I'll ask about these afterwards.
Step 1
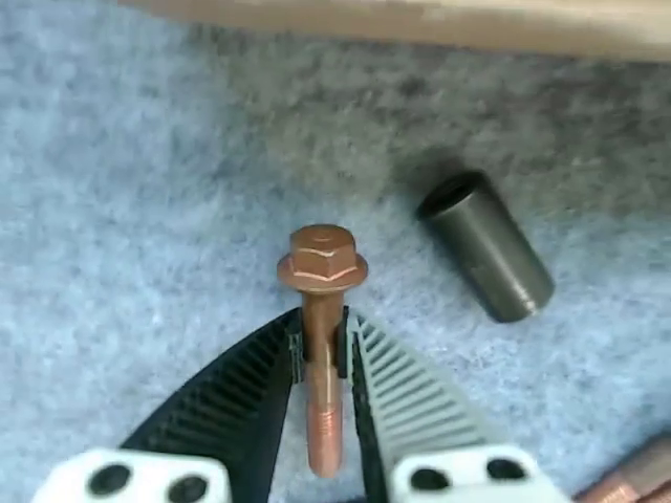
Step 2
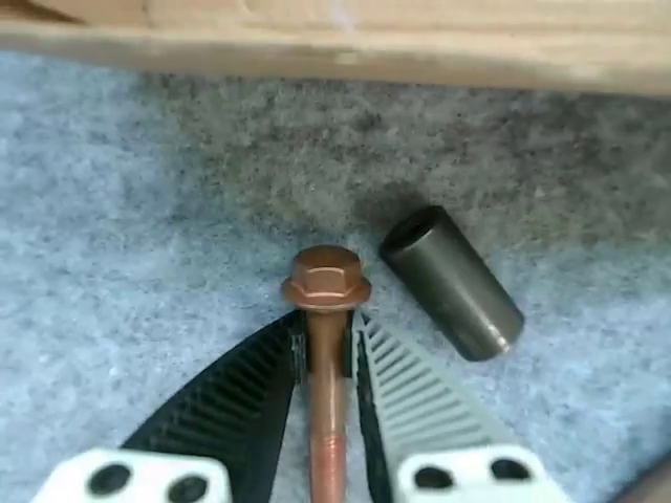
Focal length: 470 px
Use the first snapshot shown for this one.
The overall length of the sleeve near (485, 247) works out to 3.6cm.
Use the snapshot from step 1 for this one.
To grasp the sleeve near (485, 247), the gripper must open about 1.6cm.
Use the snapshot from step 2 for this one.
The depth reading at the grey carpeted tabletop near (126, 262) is 10.9cm.
